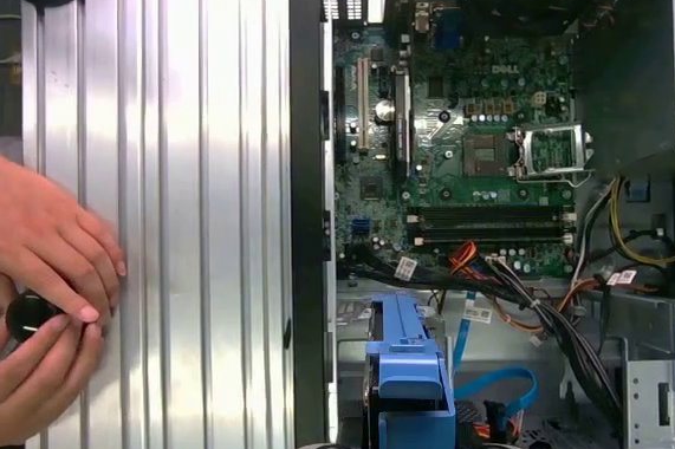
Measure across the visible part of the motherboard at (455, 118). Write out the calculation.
Actual size ≈ 20.6 cm
Opposite edges: (449, 253), (459, 39)
Size in pixels = sqrt((459 - 449)^2 + (253 - 39)^2) = 214 px
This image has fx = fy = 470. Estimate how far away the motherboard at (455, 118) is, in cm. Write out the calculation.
Distance from the camera = focal length * actual size / size in pixels = 470 * 20.6 / 214 = 45.2 cm
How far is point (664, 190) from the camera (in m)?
0.465
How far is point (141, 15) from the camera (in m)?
0.459
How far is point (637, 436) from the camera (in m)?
0.306
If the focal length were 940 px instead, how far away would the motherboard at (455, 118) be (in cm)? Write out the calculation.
Distance from the camera = focal length * actual size / size in pixels = 940 * 20.6 / 214 = 90.5 cm
